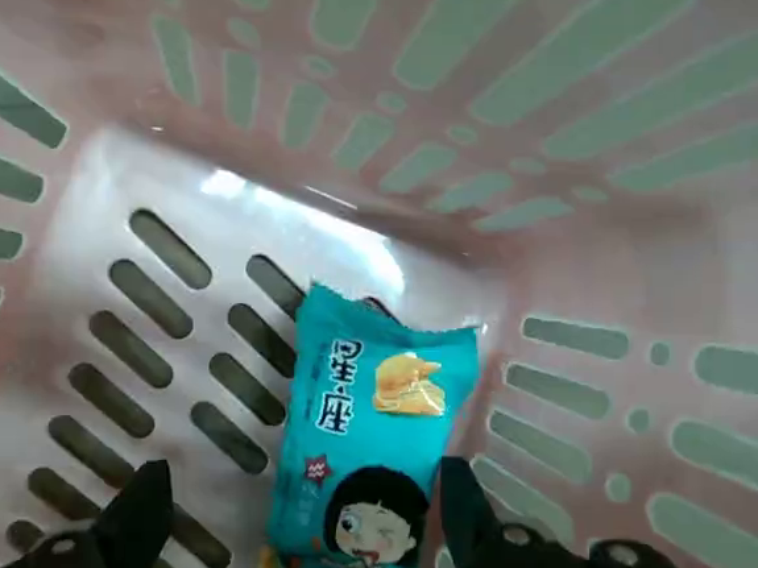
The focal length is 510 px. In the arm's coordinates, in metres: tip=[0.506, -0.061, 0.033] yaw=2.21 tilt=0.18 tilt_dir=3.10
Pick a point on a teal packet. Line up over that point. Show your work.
Teal packet: pixel (369, 464)
Spot straight below the gripper: (310, 466)
Offset right in the image ≈ 0.018 m
Offset up in the image ≈ 0.000 m
Image right, in the arm's axes = (cos(yaw), sin(yaw)) = (cos(2.21), sin(2.21)) = (-0.597, 0.803)
Image up, in the arm's axes = (-sin(yaw), cos(yaw)) = (-0.803, -0.597)
Move = offset right × image right + offset up × image up = 0.018 × (-0.597, 0.803) + 0.000 × (-0.803, -0.597) = (-0.011, 0.014) m
Target = tip + move = (0.506, -0.061) + (-0.011, 0.014) = (0.495, -0.047) m
Length of the move = √((-0.011)² + 0.014²) = 0.018 m
Lined up before the move (within 0.02 m)? 0.018 < 0.02, so yes
